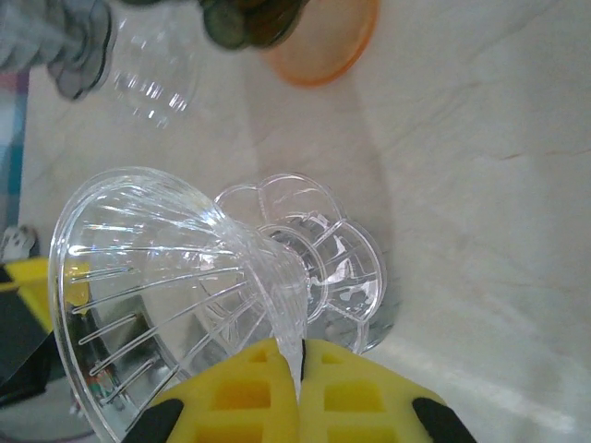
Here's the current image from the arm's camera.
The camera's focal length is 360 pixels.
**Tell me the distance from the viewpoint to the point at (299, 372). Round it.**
It's roughly 0.07 metres from the lens.

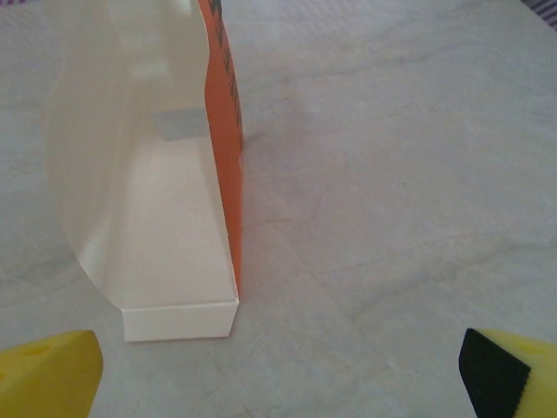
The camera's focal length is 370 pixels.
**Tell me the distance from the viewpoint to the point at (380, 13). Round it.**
It's roughly 0.32 metres from the lens.

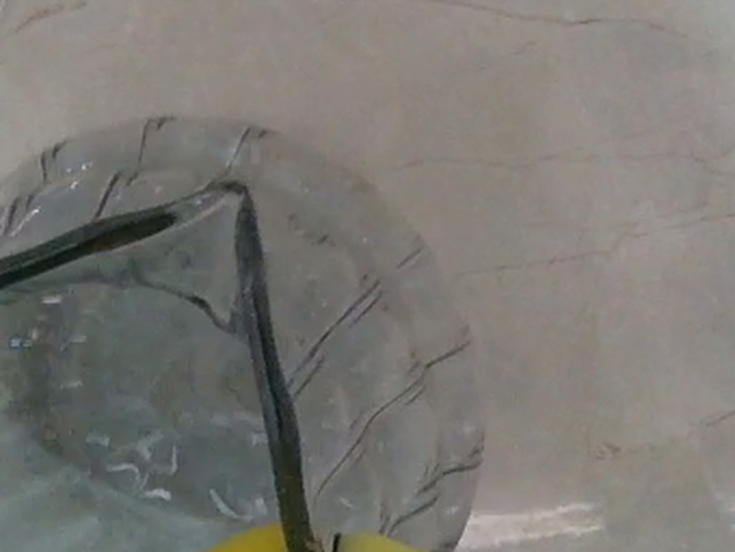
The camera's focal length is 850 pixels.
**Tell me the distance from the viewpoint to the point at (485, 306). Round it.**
It's roughly 0.17 metres from the lens.

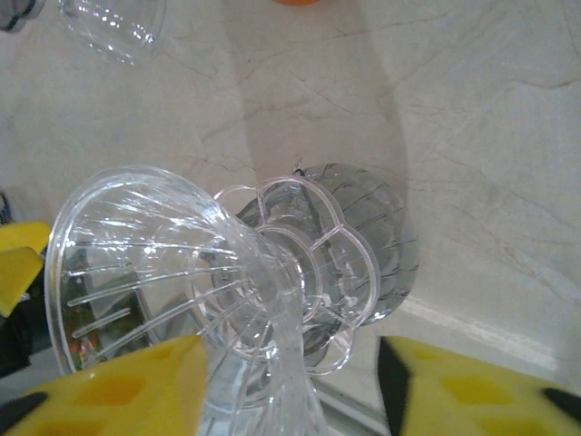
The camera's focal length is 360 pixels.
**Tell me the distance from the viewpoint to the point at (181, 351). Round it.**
It's roughly 0.08 metres from the lens.

